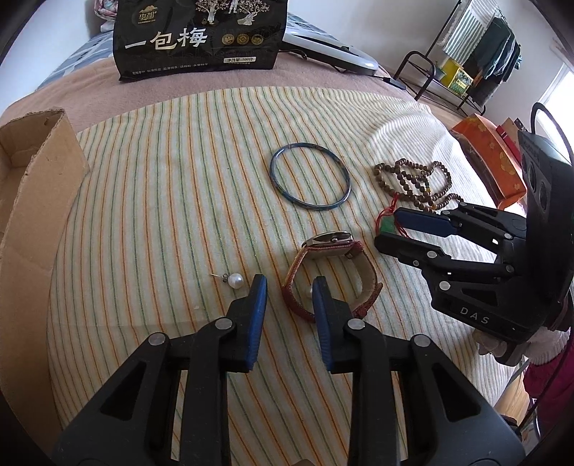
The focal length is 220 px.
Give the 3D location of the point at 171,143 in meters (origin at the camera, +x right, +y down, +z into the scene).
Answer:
(-0.097, -0.068, 0.157)

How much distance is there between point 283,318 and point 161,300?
7.2 cm

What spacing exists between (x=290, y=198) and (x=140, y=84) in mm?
253

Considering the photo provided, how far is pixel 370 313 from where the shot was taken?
135mm

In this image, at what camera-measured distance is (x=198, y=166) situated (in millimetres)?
154

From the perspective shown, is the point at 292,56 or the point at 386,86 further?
the point at 386,86

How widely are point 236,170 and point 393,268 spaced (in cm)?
14.2

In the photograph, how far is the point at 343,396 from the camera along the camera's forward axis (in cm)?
10.4

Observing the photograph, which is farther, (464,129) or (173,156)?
(464,129)

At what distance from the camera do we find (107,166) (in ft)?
0.434

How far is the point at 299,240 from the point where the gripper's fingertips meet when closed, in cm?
3.1

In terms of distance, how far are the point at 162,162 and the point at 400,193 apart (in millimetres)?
211

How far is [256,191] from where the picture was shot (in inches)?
6.13

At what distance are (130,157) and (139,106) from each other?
86 mm

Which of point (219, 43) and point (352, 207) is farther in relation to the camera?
point (219, 43)

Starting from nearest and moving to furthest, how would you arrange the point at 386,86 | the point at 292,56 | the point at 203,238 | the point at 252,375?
1. the point at 252,375
2. the point at 203,238
3. the point at 292,56
4. the point at 386,86

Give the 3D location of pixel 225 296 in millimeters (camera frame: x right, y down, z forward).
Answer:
(-35, 40, 118)

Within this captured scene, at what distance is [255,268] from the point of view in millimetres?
130

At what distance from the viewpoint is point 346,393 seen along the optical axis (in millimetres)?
106

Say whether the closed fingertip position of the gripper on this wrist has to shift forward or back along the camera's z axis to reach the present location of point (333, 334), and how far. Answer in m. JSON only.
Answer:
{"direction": "back", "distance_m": 0.058}

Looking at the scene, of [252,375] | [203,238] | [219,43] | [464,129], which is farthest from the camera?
[464,129]

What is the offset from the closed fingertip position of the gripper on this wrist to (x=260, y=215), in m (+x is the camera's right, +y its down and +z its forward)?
(-0.018, -0.042, 0.017)

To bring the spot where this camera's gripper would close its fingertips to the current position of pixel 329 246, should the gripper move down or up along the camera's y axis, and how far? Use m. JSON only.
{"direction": "up", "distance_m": 0.023}

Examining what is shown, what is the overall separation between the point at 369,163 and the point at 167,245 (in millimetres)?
190

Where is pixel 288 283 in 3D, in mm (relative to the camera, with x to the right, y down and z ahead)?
(1, 31, 119)

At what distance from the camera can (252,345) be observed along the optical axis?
7.3 cm

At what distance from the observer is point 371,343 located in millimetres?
64
